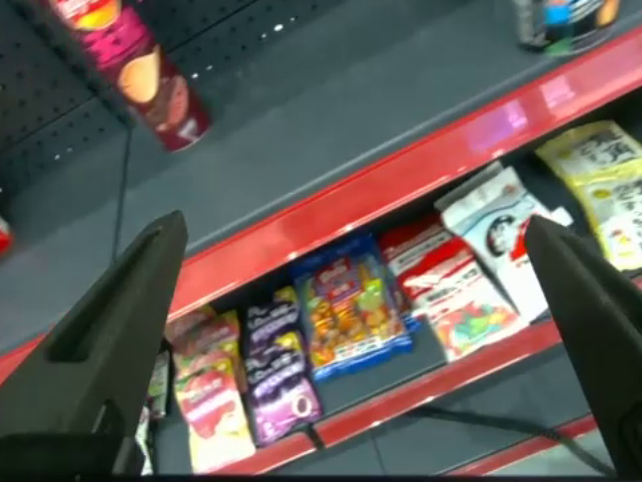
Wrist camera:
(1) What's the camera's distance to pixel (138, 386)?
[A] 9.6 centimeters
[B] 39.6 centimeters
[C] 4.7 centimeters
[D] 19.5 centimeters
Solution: [A] 9.6 centimeters
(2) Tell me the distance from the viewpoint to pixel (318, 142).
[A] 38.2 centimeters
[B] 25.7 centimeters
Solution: [A] 38.2 centimeters
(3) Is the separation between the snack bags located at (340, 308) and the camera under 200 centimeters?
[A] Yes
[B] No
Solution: [A] Yes
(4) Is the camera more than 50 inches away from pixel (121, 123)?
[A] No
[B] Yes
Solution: [A] No
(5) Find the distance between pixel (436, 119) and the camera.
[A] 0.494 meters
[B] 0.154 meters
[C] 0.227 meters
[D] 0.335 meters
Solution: [D] 0.335 meters
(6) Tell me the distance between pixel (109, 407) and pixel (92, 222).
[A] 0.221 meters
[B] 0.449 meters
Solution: [B] 0.449 meters
